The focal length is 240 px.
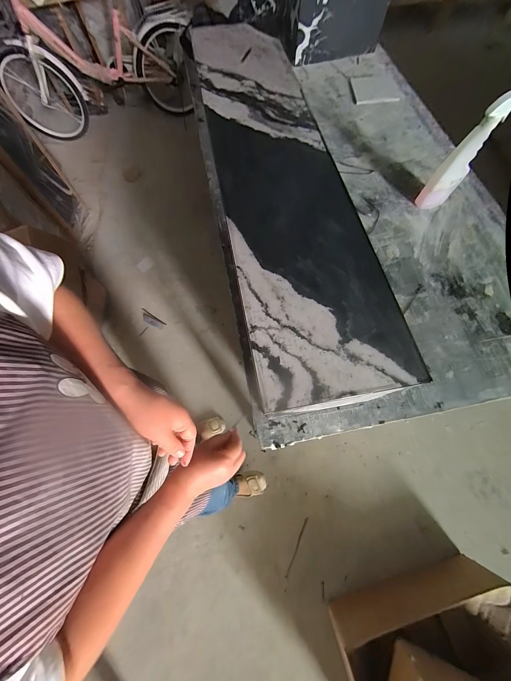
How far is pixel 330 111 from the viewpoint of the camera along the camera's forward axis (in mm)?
895

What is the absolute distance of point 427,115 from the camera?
2.828ft

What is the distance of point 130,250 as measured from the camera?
60.23 inches

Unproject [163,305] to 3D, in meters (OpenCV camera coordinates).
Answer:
(-0.554, -0.199, 1.420)

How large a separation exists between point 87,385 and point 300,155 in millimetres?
585

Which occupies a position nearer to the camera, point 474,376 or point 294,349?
point 294,349

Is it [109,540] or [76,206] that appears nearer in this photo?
[109,540]

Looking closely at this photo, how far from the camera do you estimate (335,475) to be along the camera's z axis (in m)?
1.061

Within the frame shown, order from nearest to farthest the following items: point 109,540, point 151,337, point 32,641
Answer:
point 32,641, point 109,540, point 151,337

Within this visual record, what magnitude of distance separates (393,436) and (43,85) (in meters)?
2.900

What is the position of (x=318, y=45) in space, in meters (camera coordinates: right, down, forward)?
(0.232, -1.106, 0.956)

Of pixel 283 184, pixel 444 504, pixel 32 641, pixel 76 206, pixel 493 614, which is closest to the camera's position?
pixel 32 641

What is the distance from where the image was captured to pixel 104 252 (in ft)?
5.011

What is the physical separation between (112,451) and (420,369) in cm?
41.9

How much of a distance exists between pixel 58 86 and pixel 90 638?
2.603 meters

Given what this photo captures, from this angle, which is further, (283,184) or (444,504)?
(444,504)

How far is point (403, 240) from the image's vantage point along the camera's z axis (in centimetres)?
67.3

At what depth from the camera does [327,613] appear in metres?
0.869

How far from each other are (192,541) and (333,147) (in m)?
1.600

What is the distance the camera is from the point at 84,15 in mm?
1458

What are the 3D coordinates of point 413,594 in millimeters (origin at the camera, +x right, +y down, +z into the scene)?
(546, 888, 819)

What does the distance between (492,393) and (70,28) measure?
9.196ft

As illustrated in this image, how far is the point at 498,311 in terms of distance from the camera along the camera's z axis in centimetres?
59.0
